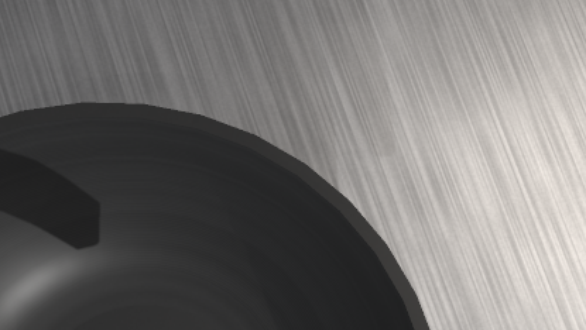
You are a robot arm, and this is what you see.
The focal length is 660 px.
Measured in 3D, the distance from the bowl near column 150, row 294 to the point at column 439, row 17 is 0.11 meters.
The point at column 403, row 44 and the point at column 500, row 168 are 0.05 meters apart.
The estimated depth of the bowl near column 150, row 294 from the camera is 0.17 meters.
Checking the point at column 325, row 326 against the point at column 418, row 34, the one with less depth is the point at column 325, row 326.
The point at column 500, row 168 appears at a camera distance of 0.19 meters.
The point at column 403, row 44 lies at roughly 0.19 meters from the camera.
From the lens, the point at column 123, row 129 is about 0.14 meters away.
